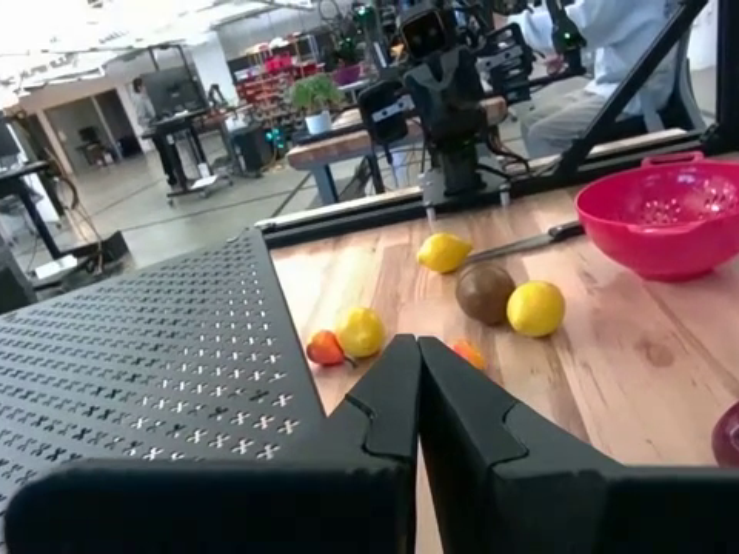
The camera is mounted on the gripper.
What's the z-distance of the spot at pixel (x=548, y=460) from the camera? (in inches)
Depth: 2.3in.
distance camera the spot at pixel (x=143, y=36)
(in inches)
Estimated at 196.2in.
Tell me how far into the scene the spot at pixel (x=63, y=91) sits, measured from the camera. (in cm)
Depth: 511.0cm.
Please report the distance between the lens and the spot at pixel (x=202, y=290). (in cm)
It's 31.4cm away.
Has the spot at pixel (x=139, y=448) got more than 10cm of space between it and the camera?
Yes.
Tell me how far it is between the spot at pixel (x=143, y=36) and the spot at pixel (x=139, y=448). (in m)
The distance is about 5.826m.
